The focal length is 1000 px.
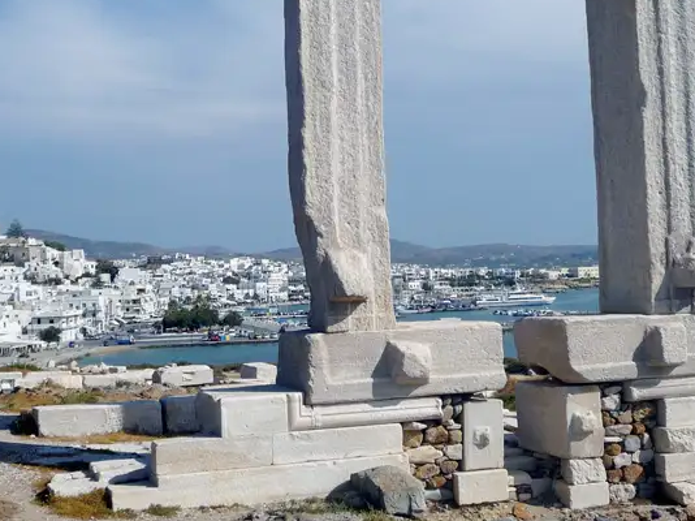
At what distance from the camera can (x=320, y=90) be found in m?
8.61

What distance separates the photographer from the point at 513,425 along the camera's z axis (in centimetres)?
1114

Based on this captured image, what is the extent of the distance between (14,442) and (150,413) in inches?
66.4

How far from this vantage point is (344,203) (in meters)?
8.68

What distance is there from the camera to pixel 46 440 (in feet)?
37.9

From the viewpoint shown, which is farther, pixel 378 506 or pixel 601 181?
pixel 601 181

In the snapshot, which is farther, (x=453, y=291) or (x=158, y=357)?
(x=453, y=291)

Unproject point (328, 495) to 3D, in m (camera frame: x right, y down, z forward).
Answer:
(-0.16, 1.97, 8.61)

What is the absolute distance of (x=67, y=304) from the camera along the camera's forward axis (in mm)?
59884

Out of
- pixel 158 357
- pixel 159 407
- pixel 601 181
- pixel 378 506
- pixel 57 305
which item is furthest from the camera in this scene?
pixel 57 305

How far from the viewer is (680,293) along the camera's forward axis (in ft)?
31.9

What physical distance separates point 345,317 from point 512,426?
3.26m

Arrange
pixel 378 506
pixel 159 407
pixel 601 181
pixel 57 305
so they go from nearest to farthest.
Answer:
pixel 378 506 → pixel 601 181 → pixel 159 407 → pixel 57 305

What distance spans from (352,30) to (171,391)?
1035cm

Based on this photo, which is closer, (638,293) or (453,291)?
(638,293)

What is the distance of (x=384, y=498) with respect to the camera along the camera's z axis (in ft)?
27.3

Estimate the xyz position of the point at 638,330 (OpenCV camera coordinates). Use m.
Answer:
(2.72, 0.64, 9.42)

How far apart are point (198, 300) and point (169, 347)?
92.0ft

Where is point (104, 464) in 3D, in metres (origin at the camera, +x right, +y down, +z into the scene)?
(-2.17, 1.81, 9.13)

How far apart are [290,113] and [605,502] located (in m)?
4.49

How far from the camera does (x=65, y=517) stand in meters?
7.86

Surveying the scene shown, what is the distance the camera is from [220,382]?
18633 mm

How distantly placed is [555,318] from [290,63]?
332 centimetres
